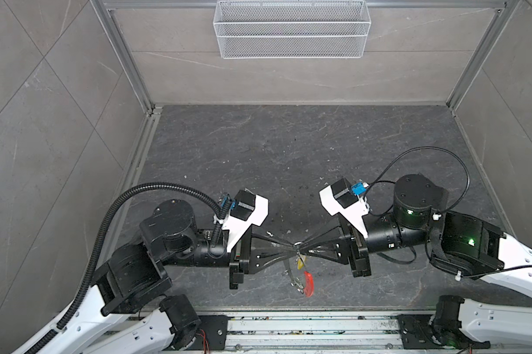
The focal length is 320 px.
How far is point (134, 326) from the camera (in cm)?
60.2
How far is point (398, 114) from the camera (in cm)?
120.2
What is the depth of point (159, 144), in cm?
111.8
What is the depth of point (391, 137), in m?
1.138
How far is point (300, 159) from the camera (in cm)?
107.3
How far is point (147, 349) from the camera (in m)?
0.593
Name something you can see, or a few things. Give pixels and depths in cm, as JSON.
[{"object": "left black corrugated cable", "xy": [202, 200], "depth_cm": 43.0}, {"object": "aluminium base rail", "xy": [261, 345], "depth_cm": 74.5}]
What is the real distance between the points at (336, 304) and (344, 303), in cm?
2.1
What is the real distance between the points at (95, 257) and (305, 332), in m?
0.548
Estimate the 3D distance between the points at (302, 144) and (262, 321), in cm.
54.9
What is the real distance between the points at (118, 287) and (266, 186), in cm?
59.6
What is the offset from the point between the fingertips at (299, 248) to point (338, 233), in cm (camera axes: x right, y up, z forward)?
5.7, 3.4, -3.0
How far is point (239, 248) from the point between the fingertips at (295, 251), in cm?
9.6
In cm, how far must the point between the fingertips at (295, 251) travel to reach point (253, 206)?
13.0
